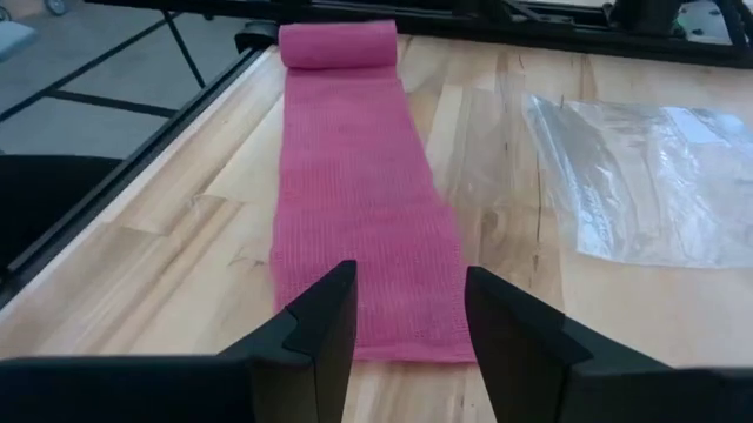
- Copying the photo's arrangement of the pink bandage roll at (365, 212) and the plastic wrapper onto a shelf, which side would the plastic wrapper occupy, left or right?
- Right
- If you covered the half of the photo that does show the plastic wrapper, which half would stay visible, left or right?
- Left
